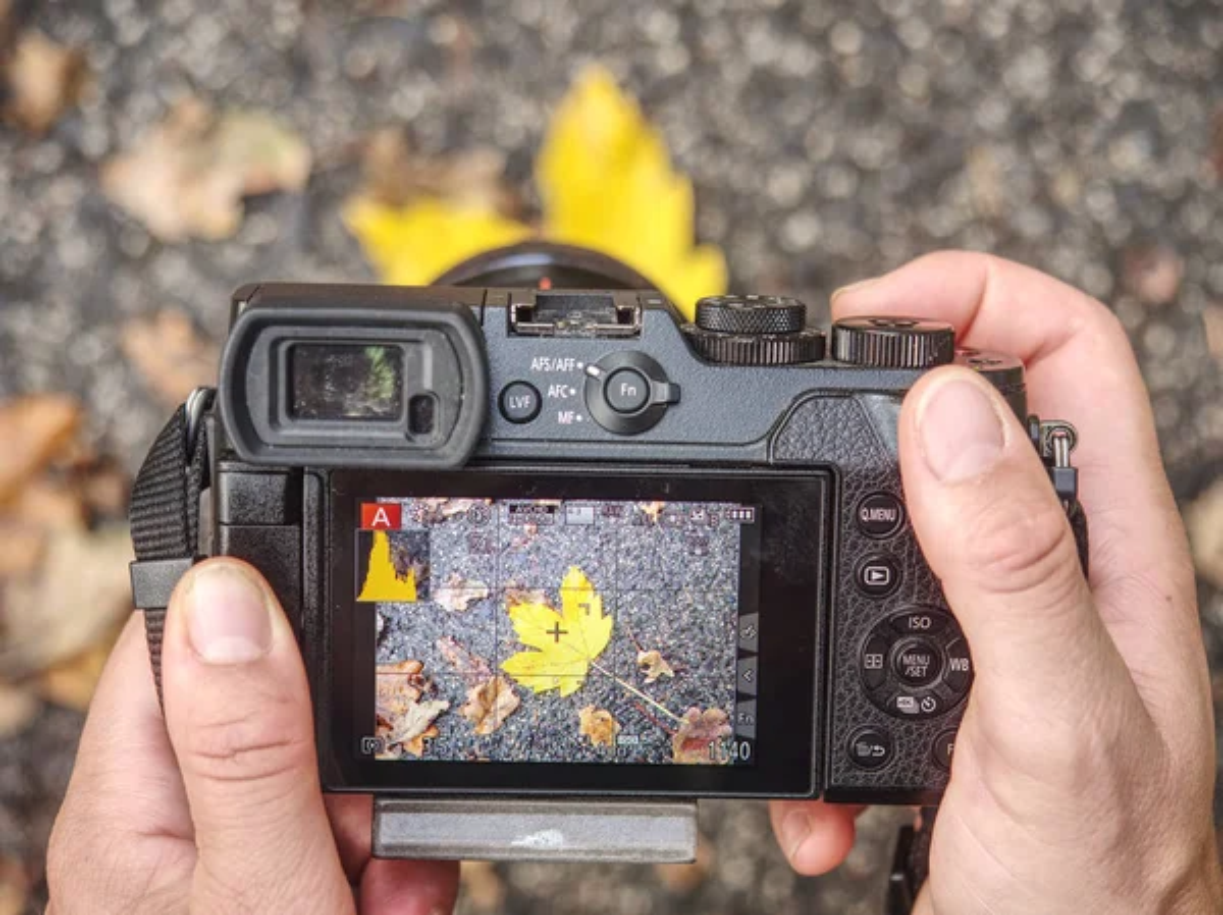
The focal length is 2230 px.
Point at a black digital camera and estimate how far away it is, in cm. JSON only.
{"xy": [581, 532], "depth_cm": 36.4}
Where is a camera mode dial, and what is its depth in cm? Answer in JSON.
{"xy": [755, 331], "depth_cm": 36.0}
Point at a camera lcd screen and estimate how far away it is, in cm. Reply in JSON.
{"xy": [577, 630], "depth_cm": 36.7}
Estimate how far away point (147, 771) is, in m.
0.404
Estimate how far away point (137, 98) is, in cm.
50.8
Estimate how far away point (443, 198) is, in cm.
51.0
